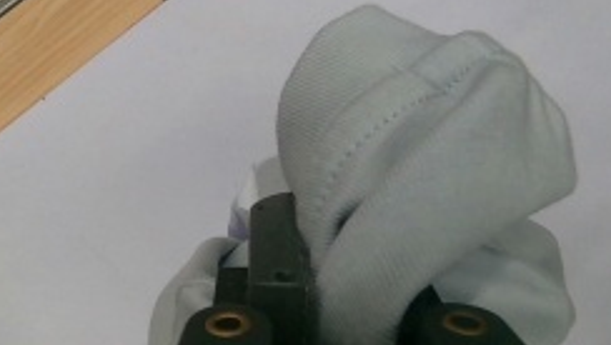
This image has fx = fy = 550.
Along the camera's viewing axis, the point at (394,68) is 3.7 inches out.
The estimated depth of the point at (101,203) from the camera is 14.1 inches.
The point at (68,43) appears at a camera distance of 16.5 inches.
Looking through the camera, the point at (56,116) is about 14.9 inches away.
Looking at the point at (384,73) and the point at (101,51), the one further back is the point at (101,51).
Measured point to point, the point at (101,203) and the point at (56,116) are 3.0 inches apart.
